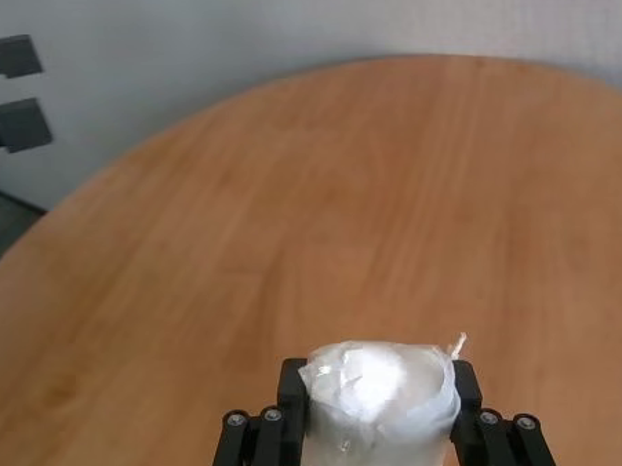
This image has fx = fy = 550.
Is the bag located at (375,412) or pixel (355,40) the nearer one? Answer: the bag located at (375,412)
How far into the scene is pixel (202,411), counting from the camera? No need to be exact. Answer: 0.33 m
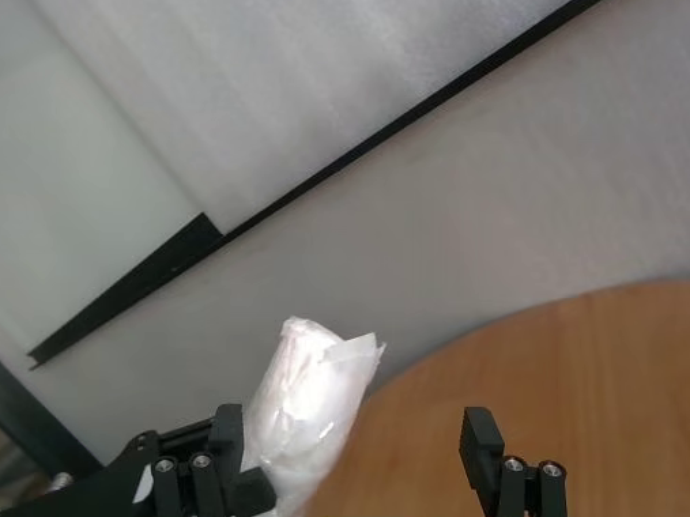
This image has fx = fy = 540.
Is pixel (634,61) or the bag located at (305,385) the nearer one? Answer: the bag located at (305,385)
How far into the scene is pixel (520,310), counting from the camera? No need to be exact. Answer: 0.60 m
